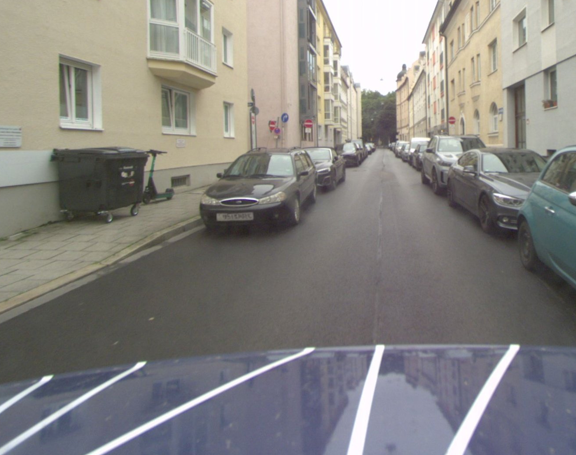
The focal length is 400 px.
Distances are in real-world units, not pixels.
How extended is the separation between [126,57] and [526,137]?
14.5m

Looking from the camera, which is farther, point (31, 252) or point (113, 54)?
point (113, 54)

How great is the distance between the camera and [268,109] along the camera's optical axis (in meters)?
24.4

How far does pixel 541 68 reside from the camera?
1167cm

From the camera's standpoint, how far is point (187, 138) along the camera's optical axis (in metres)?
13.1

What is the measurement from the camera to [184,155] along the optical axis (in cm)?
1263

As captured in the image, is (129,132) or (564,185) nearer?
(564,185)

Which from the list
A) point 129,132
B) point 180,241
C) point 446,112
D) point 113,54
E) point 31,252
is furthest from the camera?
point 446,112

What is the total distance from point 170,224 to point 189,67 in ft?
16.0

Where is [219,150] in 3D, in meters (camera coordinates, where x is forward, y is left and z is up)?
(14.95, 2.31, 2.82)

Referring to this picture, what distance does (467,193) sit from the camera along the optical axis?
700 centimetres

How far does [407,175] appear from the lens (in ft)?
59.1

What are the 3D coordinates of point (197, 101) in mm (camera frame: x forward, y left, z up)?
(13194, 2767, 4066)

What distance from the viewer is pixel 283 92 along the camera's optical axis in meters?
23.9

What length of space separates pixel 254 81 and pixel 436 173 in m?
16.7

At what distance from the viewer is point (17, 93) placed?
24.0ft

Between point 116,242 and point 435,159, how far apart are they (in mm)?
8299

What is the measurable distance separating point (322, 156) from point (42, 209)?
9.83m

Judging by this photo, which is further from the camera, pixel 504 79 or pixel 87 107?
pixel 504 79

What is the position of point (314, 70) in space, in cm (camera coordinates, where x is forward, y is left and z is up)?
(2851, -196, 1164)

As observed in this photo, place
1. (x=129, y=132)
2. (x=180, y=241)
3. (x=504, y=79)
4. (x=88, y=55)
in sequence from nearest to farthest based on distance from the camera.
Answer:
(x=180, y=241), (x=88, y=55), (x=129, y=132), (x=504, y=79)

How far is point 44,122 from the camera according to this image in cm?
790

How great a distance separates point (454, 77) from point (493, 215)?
2753 centimetres
